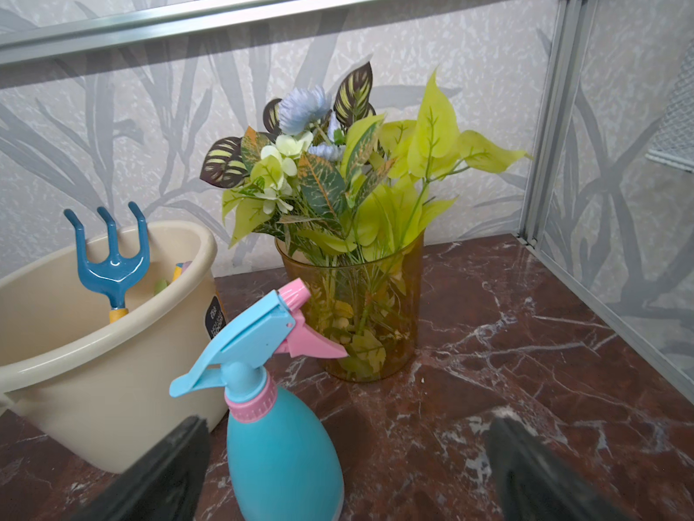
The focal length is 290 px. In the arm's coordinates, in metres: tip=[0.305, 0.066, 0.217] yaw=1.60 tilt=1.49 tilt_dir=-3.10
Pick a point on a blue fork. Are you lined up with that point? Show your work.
Blue fork: at (112, 265)
Going straight down, the gripper lands: below the picture
Error right in the picture ≈ -0.278 m
Error up in the picture ≈ 0.225 m
Picture right, in the arm's axes = (cos(yaw), sin(yaw)) = (cos(1.60), sin(1.60)) = (-0.029, 1.000)
Picture up, in the arm's axes = (-sin(yaw), cos(yaw)) = (-1.000, -0.029)
Move = error right · picture right + error up · picture up = -0.278 · (-0.029, 1.000) + 0.225 · (-1.000, -0.029) = (-0.217, -0.285) m
Target = tip + move = (0.305, 0.066) + (-0.217, -0.285) = (0.088, -0.219) m
Length of the move = √((-0.217)² + (-0.285)²) = 0.358 m
Lined up (within 0.02 m)? 0.358 ≥ 0.02, so no
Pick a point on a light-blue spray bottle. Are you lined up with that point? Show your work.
Light-blue spray bottle: at (281, 446)
Going straight down, the gripper lands: below the picture
Error right in the picture ≈ -0.061 m
Error up in the picture ≈ 0.053 m
Picture right, in the arm's axes = (cos(yaw), sin(yaw)) = (cos(1.60), sin(1.60)) = (-0.029, 1.000)
Picture up, in the arm's axes = (-sin(yaw), cos(yaw)) = (-1.000, -0.029)
Move = error right · picture right + error up · picture up = -0.061 · (-0.029, 1.000) + 0.053 · (-1.000, -0.029) = (-0.051, -0.063) m
Target = tip + move = (0.305, 0.066) + (-0.051, -0.063) = (0.254, 0.003) m
Length of the move = √((-0.051)² + (-0.063)²) = 0.081 m
Lined up (within 0.02 m)? 0.081 ≥ 0.02, so no
